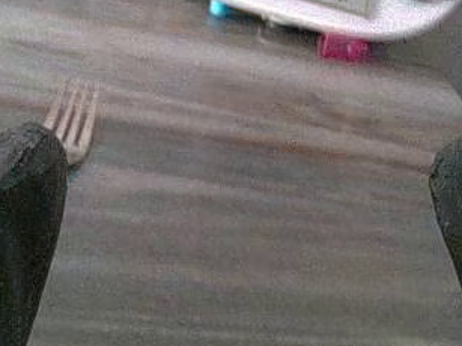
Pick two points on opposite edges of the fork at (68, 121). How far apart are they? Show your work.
True span ≈ 2.2 cm
Edge pixels: (46, 118), (92, 125)
Apparent span = √((92 − 46)² + (125 − 118)²) = 47 px
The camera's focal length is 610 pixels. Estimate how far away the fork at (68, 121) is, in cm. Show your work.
Depth = focal length × true span / apparent span = 610 × 2.2 / 47 = 28.6 cm
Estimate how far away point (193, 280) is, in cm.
21.5
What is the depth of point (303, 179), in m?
0.29
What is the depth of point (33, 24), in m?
0.38
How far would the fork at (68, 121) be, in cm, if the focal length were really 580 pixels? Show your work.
Depth = focal length × true span / apparent span = 580 × 2.2 / 47 = 27.1 cm
